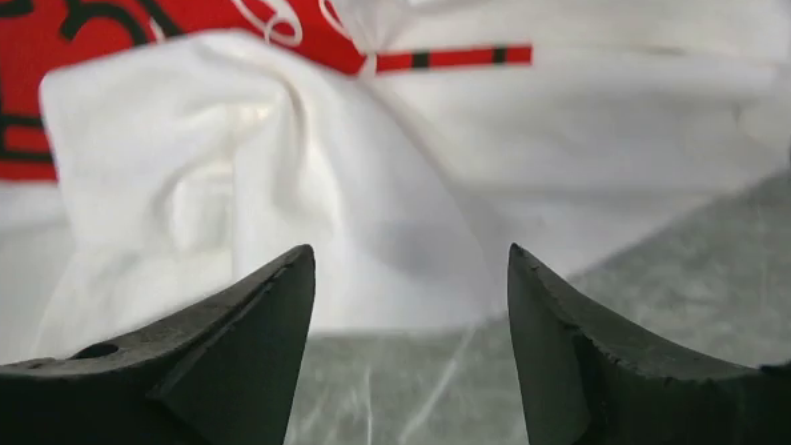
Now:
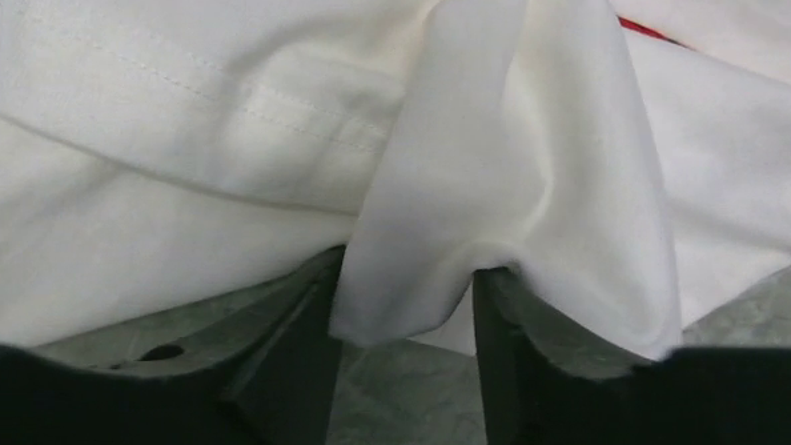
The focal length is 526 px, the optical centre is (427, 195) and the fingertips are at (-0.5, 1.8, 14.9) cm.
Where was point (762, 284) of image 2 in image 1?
[681, 224]
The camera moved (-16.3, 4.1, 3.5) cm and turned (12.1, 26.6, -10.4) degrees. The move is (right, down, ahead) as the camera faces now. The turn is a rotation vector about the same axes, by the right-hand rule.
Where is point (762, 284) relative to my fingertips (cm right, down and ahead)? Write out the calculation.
Match in image 1: (681, 224)
Lens distortion: small
Without the rotation = (681, 224) rotated by (-12.1, -26.6, 10.4) degrees = (406, 353)
Parallax in x = 406 - 762 = -356 px
Pixels from centre = 406 - 427 = -21 px
Depth = (focal length * move right - pixels from centre * move ahead) / parallax = (526 * (-16.3) - (-21) * 3.5) / (-356) = (-8573.8 - (-73.5)) / (-356) = -8500.3 / (-356) = 23.9 cm
Right of the camera ≈ 15.4 cm
Down from the camera ≈ 4.1 cm
From the fingertips = (right, down, depth) - fingertips = (15.4, 4.1, 23.9) - (-0.5, 1.8, 14.9) = (15.9, 2.3, 9.0) cm
Between the fingers? no
